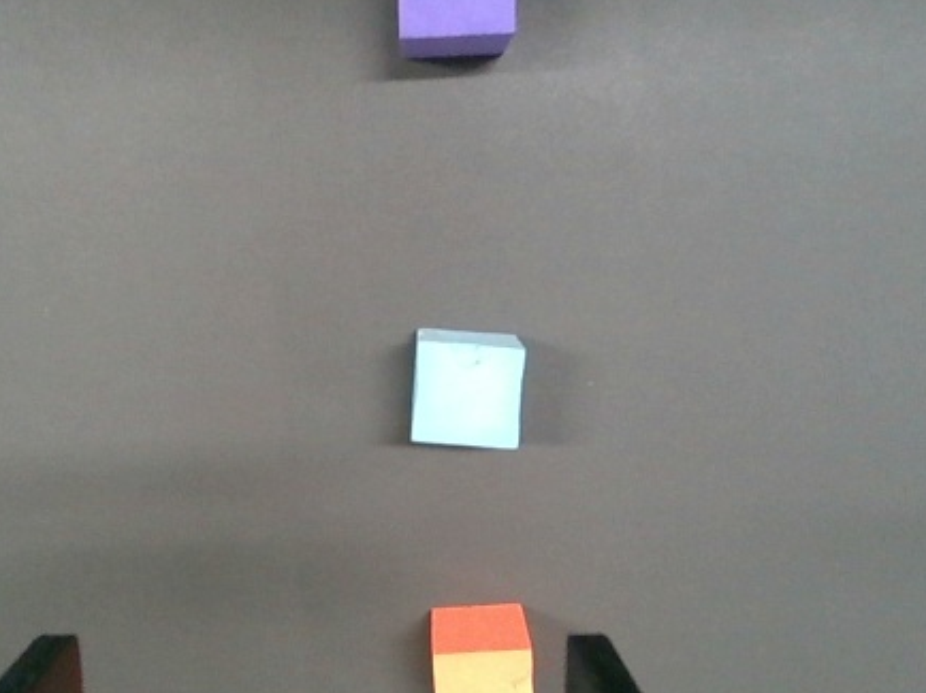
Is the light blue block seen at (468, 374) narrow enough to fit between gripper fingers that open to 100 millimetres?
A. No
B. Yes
B.
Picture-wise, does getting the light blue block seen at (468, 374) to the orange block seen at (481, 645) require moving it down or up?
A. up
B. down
B.
